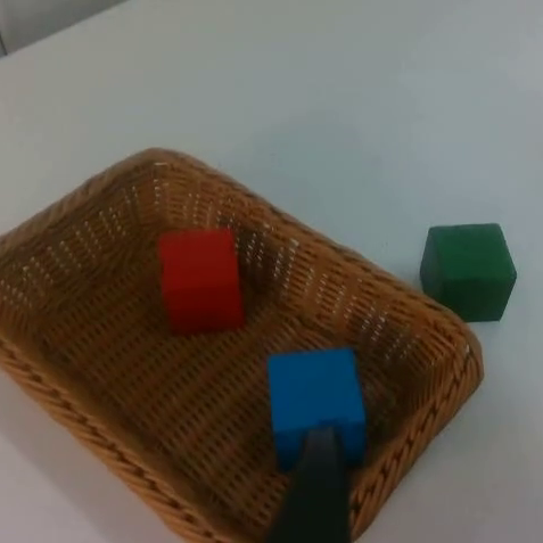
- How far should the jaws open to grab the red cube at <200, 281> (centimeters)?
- I'd put it at 4.8 centimeters.
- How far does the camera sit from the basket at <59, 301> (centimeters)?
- I'd estimate 49.1 centimeters.
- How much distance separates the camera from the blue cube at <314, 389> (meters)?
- Close to 0.387 meters.
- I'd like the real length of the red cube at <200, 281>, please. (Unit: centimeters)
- I make the red cube at <200, 281> about 6.8 centimeters.
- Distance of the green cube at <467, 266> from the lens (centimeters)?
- Close to 46.0 centimeters.
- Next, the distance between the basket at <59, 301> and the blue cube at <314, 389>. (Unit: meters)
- My estimate is 0.207 meters.
